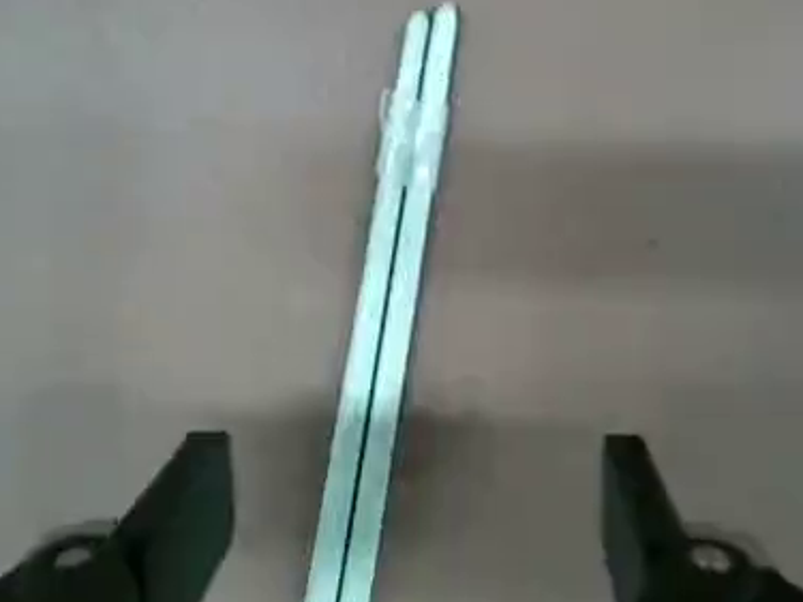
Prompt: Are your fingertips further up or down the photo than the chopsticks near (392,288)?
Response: down

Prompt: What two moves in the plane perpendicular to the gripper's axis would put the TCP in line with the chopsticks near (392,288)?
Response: left by 8 mm, up by 25 mm

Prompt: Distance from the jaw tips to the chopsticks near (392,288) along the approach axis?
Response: 36 mm

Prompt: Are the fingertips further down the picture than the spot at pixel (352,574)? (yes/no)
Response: no

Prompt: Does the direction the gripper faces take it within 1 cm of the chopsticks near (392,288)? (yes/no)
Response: no

